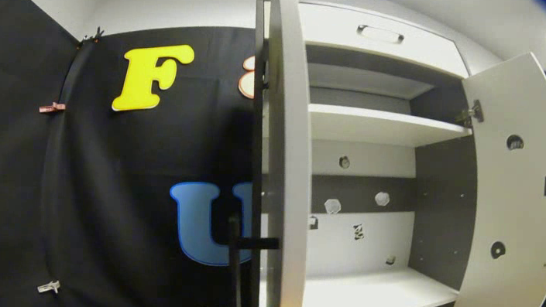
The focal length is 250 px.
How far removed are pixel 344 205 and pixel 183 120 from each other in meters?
0.536

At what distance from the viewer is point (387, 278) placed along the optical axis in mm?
541

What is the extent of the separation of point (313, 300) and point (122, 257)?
0.573m

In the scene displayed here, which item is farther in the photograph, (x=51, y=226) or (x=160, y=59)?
(x=160, y=59)

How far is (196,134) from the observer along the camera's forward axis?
71.1 cm

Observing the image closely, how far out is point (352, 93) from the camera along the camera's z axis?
2.304 feet

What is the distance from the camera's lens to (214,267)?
0.642 meters

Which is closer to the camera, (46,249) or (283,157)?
(283,157)

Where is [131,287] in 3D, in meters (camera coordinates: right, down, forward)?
(-0.446, 0.458, 0.573)

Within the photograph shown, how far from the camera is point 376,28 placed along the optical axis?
0.445 metres

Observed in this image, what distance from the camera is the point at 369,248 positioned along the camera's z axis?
60.0 cm

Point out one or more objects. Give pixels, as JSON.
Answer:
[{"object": "thin black handle", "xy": [234, 258]}]

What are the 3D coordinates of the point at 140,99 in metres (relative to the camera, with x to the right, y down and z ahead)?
(-0.408, -0.212, 0.690)

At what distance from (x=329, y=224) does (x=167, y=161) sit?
498mm

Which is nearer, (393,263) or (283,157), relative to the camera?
(283,157)

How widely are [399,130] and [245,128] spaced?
1.425 feet

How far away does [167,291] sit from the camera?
0.595m

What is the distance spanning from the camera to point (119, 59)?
2.328 ft
